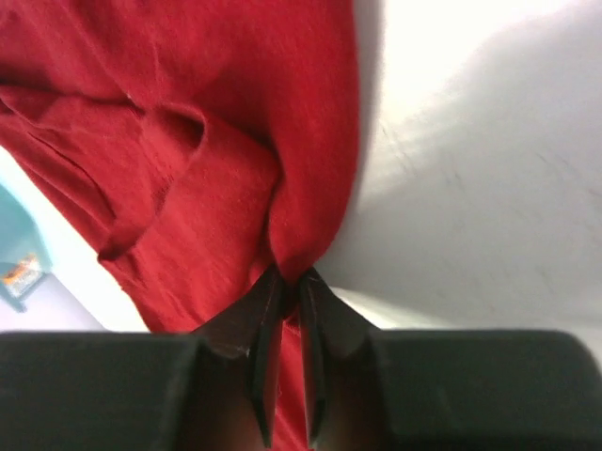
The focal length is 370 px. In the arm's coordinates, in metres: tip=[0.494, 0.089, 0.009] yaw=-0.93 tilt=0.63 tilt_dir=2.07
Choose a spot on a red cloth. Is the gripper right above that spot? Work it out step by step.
Red cloth: pixel (186, 129)
Spot straight below the gripper: (297, 265)
Gap right in the picture ≈ -0.036 m
Gap up in the picture ≈ 0.056 m
Picture right, in the arm's axes = (cos(yaw), sin(yaw)) = (cos(-0.93), sin(-0.93)) = (0.598, -0.802)
Picture up, in the arm's axes = (-sin(yaw), cos(yaw)) = (0.802, 0.598)
Move = gap right · picture right + gap up · picture up = -0.036 · (0.598, -0.802) + 0.056 · (0.802, 0.598) = (0.023, 0.062) m
Goal = tip + move = (0.494, 0.089) + (0.023, 0.062) = (0.517, 0.151) m
Distance to move = √(0.023² + 0.062²) = 0.066 m
Lined up (within 0.02 m)? 0.066 ≥ 0.02, so no
